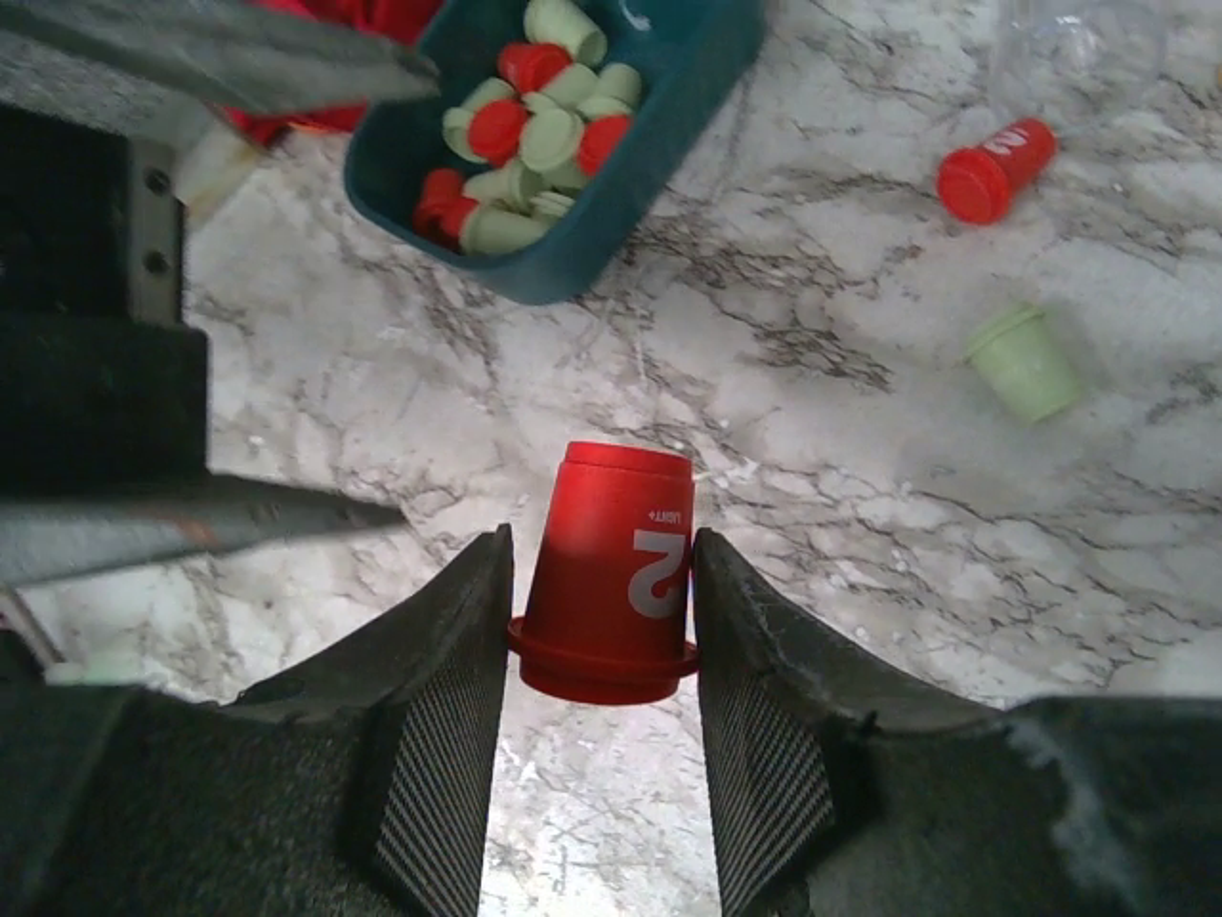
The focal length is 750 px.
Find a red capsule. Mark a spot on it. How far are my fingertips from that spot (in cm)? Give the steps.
Where the fingertips would meet: pixel (586, 553), depth ≈ 14.9 cm
Red capsule: pixel (993, 169), depth ≈ 31.2 cm
Ahead = object depth - fingertip depth = 31.2 - 14.9 = 16.3 cm
Right of the fingertips ≈ 16.5 cm
Down from the fingertips ≈ -14.1 cm
Total distance = √(ahead² + right² + down²) = √(16.3² + 16.5² + (-14.1)²) = 27.1 cm
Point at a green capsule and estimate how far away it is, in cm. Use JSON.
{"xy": [1026, 363], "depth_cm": 28.9}
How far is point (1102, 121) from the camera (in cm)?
33.6
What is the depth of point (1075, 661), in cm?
27.8
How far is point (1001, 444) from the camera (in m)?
0.310
